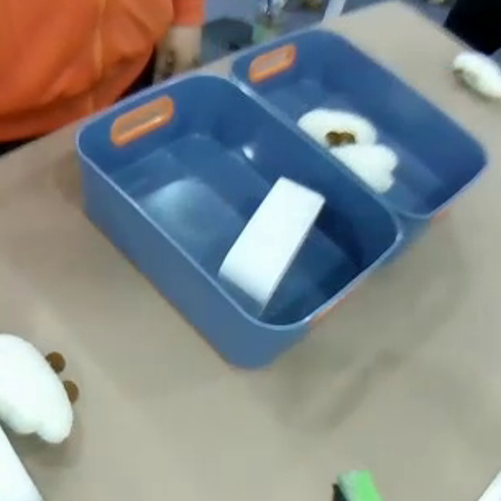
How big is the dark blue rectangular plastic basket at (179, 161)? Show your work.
Actual size ≈ 28.5 cm
Opposite edges: (128, 101), (327, 306)
Size in pixels = √((327 - 128)² + (306 - 101)²) = 286 px
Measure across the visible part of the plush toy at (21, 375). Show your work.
Actual size ≈ 10.1 cm
Opposite edges: (0, 336), (58, 442)
Size in pixels = √((58 - 0)² + (442 - 336)²) = 121 px
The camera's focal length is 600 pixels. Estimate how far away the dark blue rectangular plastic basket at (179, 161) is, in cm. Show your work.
Depth = focal length × actual size / size in pixels = 600 × 28.5 / 286 = 59.8 cm
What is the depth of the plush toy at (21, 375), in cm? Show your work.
Depth = focal length × actual size / size in pixels = 600 × 10.1 / 121 = 50.1 cm
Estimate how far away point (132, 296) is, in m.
0.561
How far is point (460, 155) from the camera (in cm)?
63.2
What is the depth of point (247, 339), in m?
0.483
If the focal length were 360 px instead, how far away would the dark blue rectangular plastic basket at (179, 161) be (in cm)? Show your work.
Depth = focal length × actual size / size in pixels = 360 × 28.5 / 286 = 35.9 cm
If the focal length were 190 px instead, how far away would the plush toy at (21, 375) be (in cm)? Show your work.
Depth = focal length × actual size / size in pixels = 190 × 10.1 / 121 = 15.9 cm
